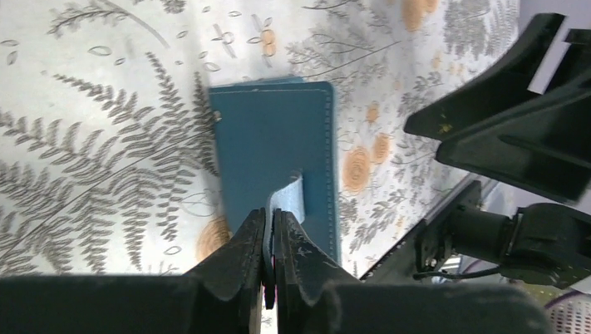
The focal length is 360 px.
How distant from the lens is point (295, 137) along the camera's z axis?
16.6 centimetres

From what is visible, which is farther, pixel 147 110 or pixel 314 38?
pixel 314 38

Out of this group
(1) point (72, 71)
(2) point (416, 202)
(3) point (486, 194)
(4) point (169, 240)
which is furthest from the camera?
(3) point (486, 194)

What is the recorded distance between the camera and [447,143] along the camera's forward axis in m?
0.21

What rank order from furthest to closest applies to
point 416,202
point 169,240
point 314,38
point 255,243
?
point 416,202, point 314,38, point 169,240, point 255,243

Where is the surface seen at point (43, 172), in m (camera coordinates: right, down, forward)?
(-0.108, 0.002, 0.147)

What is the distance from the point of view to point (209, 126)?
0.671ft

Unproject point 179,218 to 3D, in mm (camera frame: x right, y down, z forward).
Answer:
(-65, 29, 198)

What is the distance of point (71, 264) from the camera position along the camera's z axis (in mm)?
159

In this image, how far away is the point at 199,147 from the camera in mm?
202

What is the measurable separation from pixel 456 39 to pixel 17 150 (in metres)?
0.46

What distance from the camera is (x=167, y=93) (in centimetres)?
18.4

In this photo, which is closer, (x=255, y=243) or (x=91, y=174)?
(x=255, y=243)

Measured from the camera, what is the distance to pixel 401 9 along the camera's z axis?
34.1 cm

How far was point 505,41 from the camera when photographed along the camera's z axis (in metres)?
0.58

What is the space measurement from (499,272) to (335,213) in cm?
37.5

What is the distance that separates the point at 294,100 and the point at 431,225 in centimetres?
34.2

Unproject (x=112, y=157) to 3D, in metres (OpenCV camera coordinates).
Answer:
(-0.088, -0.005, 0.167)

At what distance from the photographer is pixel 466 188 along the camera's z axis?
0.52 metres

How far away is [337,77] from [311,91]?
0.14 metres

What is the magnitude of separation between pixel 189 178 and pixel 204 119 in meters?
0.04

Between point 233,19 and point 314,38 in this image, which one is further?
point 314,38

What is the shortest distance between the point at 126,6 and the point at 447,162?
0.19 metres
